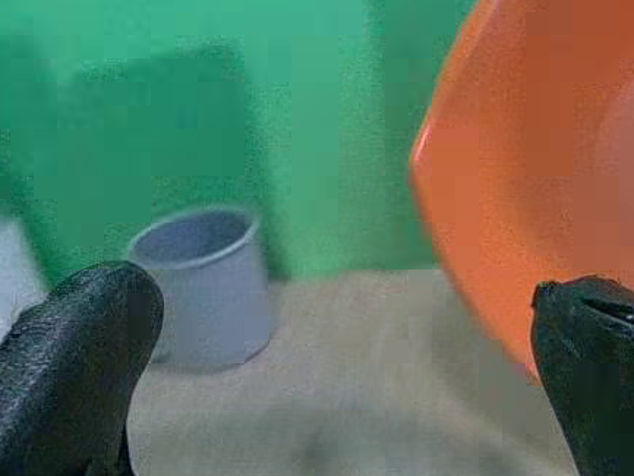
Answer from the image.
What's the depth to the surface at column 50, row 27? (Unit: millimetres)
It's roughly 424 millimetres from the lens.
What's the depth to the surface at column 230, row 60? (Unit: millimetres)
It's roughly 430 millimetres from the lens.
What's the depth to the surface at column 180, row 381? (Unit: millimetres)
It's roughly 401 millimetres from the lens.
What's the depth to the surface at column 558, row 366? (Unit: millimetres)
It's roughly 92 millimetres from the lens.
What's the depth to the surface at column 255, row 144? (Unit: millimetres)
It's roughly 456 millimetres from the lens.
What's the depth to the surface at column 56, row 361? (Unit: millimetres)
It's roughly 67 millimetres from the lens.
